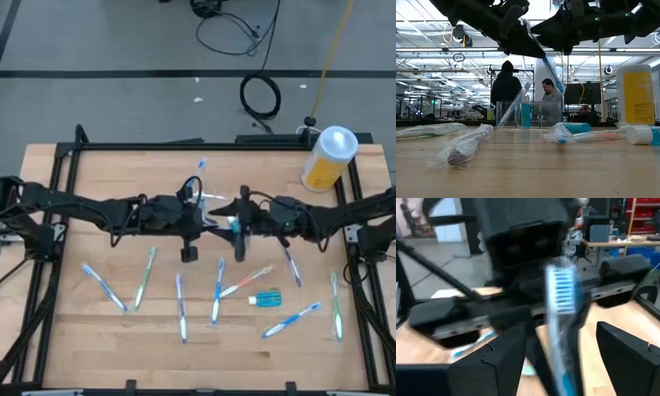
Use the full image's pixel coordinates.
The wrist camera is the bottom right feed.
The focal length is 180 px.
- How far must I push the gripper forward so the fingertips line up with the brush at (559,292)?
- Looks like 8 mm.
